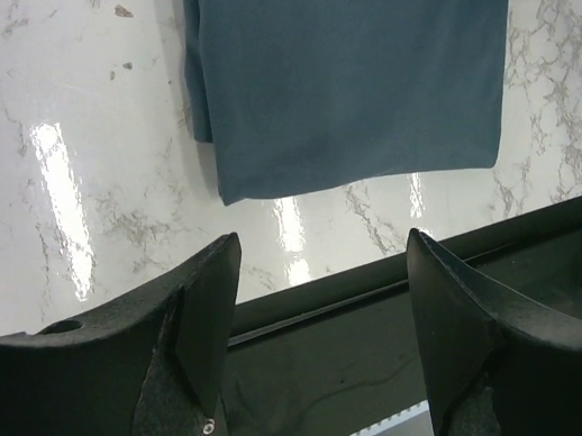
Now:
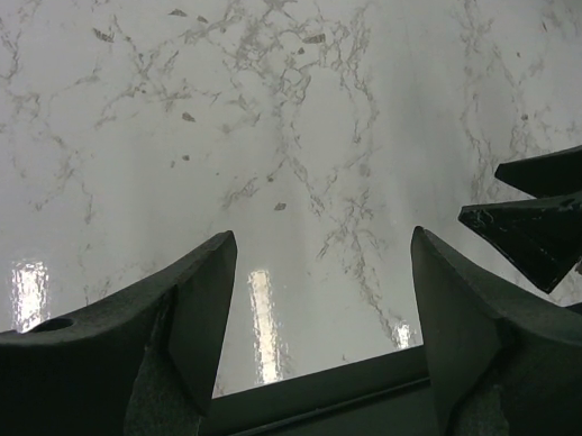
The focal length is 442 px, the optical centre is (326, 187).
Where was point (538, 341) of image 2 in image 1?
on the gripper
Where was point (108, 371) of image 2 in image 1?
on the gripper
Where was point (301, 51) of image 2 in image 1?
out of view
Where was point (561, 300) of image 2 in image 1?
[568, 192]
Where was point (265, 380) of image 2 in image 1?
[247, 295]
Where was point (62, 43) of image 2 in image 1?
out of view
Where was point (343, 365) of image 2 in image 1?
[327, 275]
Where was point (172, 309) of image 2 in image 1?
on the gripper
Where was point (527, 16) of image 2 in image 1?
out of view
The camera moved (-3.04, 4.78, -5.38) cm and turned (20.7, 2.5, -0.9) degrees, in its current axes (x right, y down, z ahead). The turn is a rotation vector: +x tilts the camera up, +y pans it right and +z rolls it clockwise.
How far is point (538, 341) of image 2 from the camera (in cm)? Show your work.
Same point in image 1: it moves with the camera, so can't triangulate
Depth ≈ 6.2 cm
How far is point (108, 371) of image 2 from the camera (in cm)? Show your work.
Same point in image 1: it moves with the camera, so can't triangulate
Depth ≈ 6.5 cm
